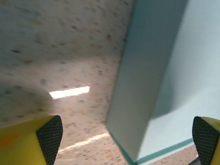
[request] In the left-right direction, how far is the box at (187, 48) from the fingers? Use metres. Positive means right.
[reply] 0.033
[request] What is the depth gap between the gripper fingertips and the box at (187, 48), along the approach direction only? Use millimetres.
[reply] 16
